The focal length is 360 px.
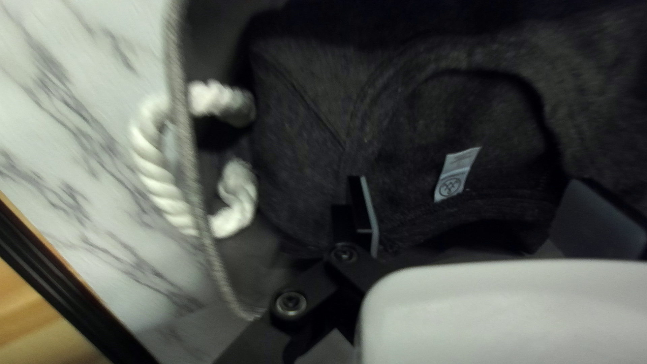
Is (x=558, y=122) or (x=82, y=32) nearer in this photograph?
(x=558, y=122)

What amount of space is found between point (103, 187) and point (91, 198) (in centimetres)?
1.5

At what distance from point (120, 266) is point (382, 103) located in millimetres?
269

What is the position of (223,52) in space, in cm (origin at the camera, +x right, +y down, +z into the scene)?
(-4.8, -7.0, 18.9)

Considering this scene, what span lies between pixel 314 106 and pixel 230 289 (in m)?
0.115

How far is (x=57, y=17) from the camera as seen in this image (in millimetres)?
241

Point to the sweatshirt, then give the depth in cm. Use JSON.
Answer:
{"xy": [303, 128], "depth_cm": 19.1}

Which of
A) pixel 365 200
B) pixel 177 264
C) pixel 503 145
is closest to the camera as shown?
pixel 365 200

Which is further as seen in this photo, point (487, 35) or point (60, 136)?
point (60, 136)

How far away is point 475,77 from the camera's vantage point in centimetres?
20.8

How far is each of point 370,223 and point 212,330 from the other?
11.86 inches

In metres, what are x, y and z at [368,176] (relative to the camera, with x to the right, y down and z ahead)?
(0.032, -0.004, 0.207)

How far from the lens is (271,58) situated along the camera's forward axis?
19.0 cm

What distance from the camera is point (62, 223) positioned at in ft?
0.978

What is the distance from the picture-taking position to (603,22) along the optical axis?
20.0 cm

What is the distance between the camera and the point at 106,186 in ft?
0.946

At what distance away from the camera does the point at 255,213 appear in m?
0.258

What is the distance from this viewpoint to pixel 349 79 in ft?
0.653
